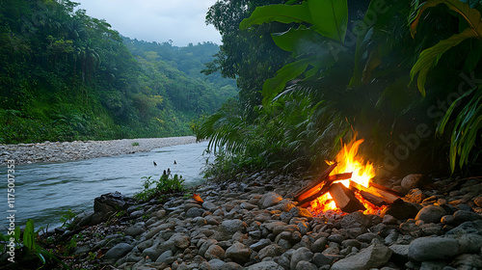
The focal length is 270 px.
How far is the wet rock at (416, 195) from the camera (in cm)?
183.7
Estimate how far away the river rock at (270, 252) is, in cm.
143.8
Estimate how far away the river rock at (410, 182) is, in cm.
204.5
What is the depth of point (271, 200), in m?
2.264
